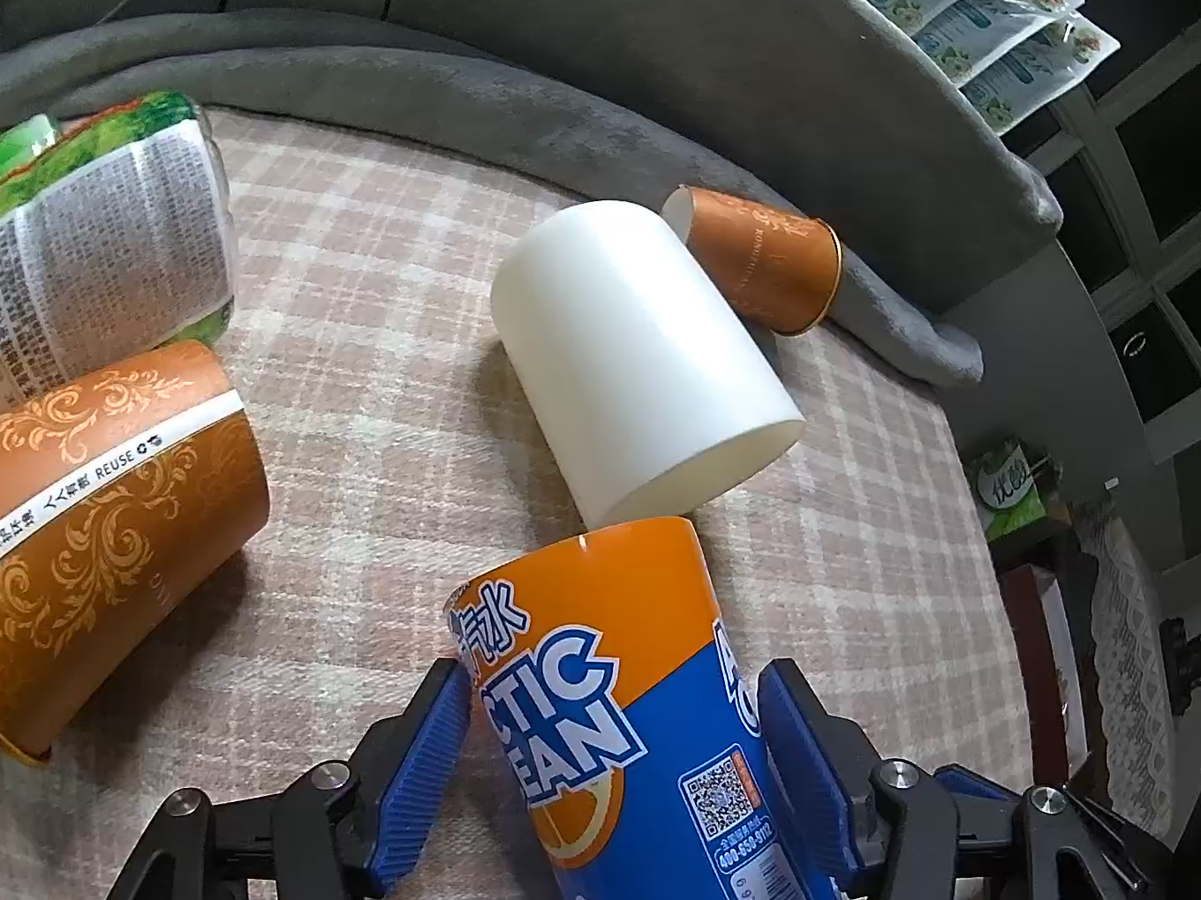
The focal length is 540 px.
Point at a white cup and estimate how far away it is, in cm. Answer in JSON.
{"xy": [636, 356], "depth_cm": 13.3}
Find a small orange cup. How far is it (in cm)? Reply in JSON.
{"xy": [759, 258], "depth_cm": 22.9}
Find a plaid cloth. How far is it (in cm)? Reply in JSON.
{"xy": [380, 435], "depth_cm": 15.5}
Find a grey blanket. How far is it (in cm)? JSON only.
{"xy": [450, 73], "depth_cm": 18.8}
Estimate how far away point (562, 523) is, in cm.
17.6
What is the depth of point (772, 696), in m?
0.11
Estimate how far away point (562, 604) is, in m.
0.09
